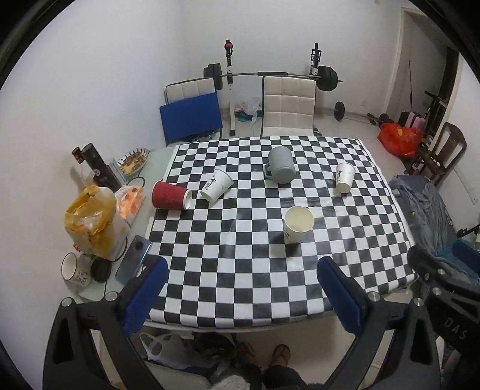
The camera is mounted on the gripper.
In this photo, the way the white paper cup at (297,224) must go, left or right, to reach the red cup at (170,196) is left.
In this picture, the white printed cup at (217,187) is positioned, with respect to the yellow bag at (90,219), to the right.
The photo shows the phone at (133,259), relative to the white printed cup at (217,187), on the left.
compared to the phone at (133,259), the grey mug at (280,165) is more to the right in this shot.
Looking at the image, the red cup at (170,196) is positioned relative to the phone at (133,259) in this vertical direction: up.
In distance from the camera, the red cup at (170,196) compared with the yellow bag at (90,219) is farther.
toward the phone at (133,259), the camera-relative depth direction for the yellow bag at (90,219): farther
